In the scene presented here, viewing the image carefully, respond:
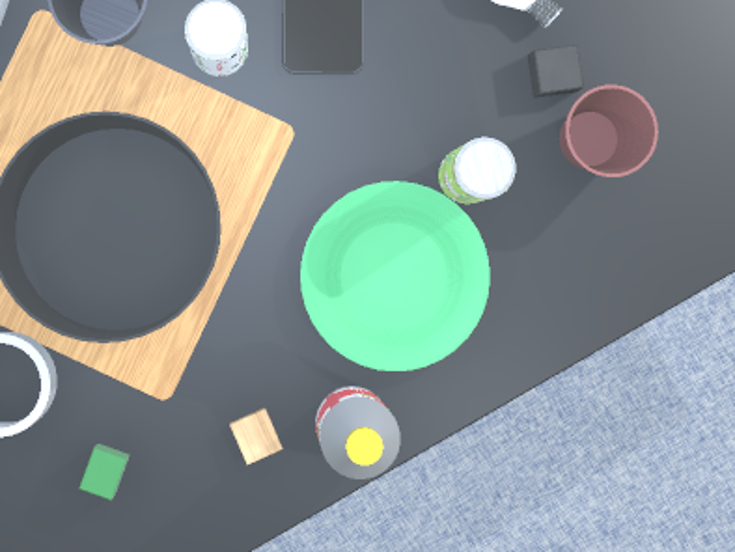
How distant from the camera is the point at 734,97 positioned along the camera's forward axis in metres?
1.53

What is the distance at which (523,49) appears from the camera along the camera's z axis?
1518 millimetres

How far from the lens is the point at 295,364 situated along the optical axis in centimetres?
150.7

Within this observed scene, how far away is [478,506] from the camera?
2.32 m

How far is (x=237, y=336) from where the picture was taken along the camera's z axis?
4.933 ft

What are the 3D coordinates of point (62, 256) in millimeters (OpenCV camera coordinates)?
(-283, -18, 1487)

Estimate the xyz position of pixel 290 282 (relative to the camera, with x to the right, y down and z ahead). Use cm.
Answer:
(-7.2, 0.6, 150.6)

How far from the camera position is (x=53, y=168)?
1485 mm

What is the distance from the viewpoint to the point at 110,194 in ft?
4.88

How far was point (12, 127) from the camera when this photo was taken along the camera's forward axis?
4.877 ft

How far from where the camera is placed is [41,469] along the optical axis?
149.3 centimetres

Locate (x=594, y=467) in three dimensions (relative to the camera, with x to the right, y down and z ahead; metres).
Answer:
(0.322, 0.271, 2.326)
